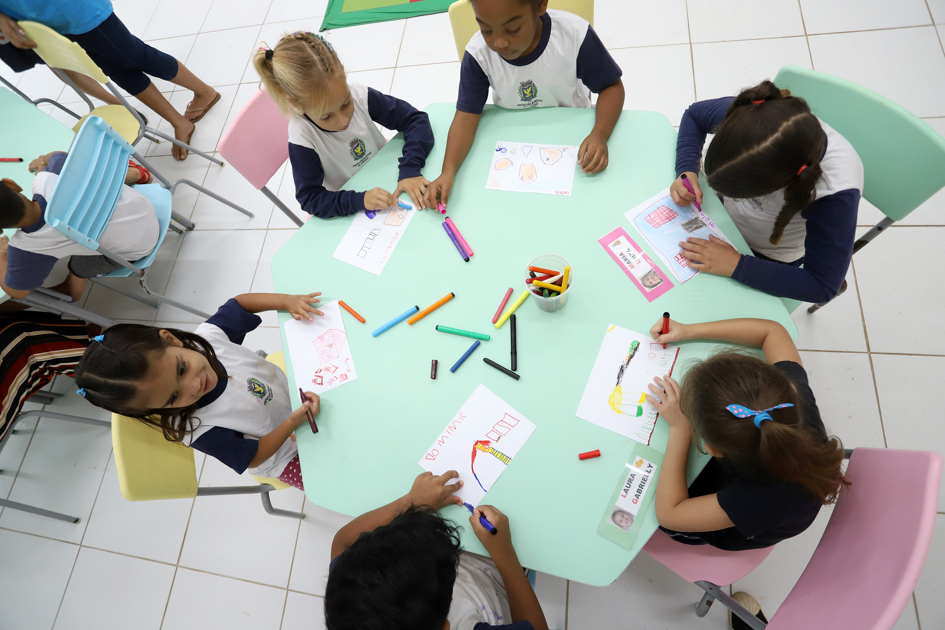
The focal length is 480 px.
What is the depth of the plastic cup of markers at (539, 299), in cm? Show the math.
Edges: (548, 252), (548, 311)
Actual span parallel to the image plane ≈ 14.2 cm
Span in the image = 311 - 252 = 59 px
Distance from the camera = focal length · actual span / span in the image = 480 · 14.2 / 59 = 115.5 cm
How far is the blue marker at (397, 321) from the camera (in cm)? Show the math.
Edges: (372, 335), (418, 307)
Actual span parallel to the image plane ≈ 13.9 cm
Span in the image = √((418 - 372)² + (335 - 307)²) = 54 px
Distance from the camera = focal length · actual span / span in the image = 480 · 13.9 / 54 = 123.6 cm
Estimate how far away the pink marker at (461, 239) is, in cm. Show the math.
Edges: (446, 217), (472, 255)
Actual span parallel to the image plane ≈ 12.2 cm
Span in the image = √((472 - 446)² + (255 - 217)²) = 46 px
Distance from the camera = focal length · actual span / span in the image = 480 · 12.2 / 46 = 127.3 cm
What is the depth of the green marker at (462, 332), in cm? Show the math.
Edges: (436, 327), (490, 338)
Actual span parallel to the image plane ≈ 13.4 cm
Span in the image = √((490 - 436)² + (338 - 327)²) = 55 px
Distance from the camera = focal length · actual span / span in the image = 480 · 13.4 / 55 = 116.9 cm
